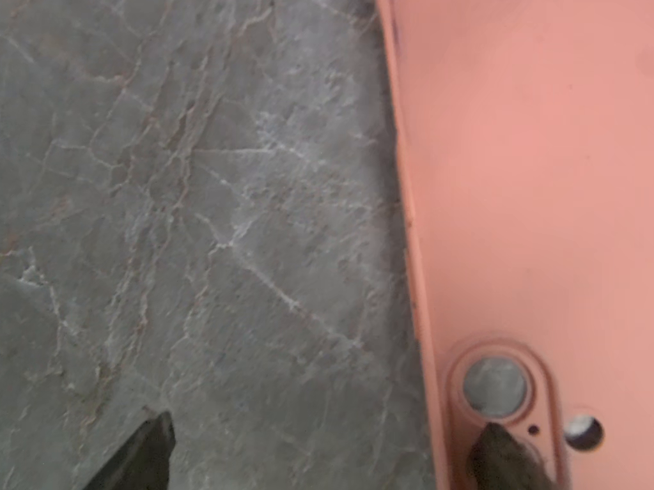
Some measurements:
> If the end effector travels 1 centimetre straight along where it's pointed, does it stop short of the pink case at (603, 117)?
yes
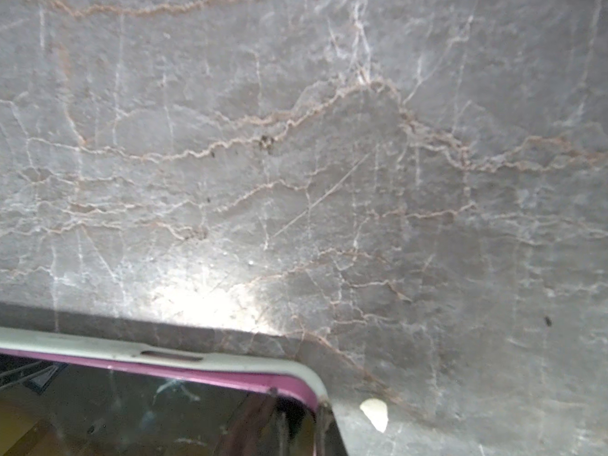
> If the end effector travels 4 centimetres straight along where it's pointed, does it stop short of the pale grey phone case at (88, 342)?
no
